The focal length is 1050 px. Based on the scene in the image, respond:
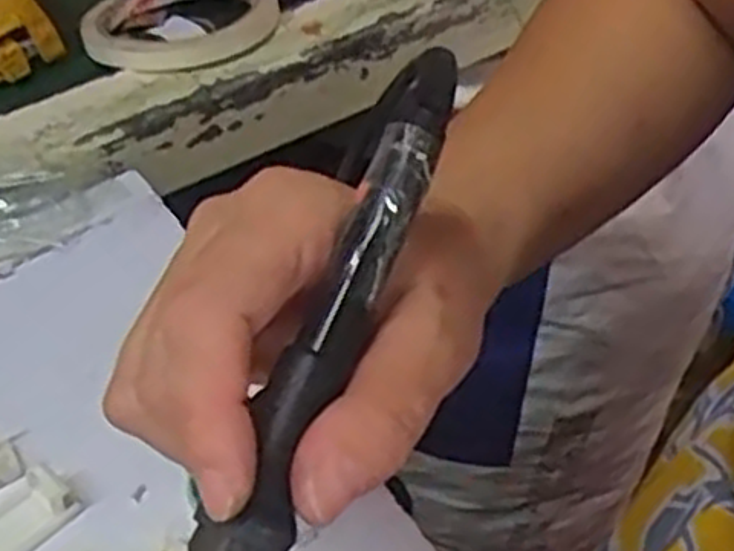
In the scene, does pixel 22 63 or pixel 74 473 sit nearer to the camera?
pixel 74 473

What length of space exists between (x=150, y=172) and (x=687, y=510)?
0.923 feet

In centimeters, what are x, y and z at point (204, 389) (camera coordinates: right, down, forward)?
(-3.4, 2.4, 22.1)

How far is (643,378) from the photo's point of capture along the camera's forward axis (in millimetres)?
751

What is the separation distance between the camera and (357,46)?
1.734 ft

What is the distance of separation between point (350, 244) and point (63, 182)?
0.25m

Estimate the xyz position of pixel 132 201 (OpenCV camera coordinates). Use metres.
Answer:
(-0.104, -0.033, 0.464)

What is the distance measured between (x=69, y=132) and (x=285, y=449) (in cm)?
28.8

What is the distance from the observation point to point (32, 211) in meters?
0.45

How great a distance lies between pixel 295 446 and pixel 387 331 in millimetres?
38

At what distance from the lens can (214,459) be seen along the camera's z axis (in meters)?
0.22

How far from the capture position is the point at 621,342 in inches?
27.72

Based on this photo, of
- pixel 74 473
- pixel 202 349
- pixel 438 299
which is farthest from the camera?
pixel 74 473

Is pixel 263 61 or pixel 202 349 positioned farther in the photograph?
pixel 263 61

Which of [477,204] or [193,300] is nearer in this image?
[193,300]

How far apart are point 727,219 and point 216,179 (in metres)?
0.36

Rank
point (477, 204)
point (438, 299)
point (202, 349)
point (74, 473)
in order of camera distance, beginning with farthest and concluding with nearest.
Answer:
point (74, 473) > point (477, 204) > point (438, 299) > point (202, 349)

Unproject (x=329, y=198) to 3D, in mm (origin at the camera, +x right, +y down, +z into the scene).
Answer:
(-9, -19, 251)

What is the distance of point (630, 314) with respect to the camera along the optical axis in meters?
0.69

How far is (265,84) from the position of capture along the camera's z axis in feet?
1.67

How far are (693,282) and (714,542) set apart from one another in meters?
0.34

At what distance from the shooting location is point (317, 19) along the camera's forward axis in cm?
53.4

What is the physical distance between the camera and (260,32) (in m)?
0.52
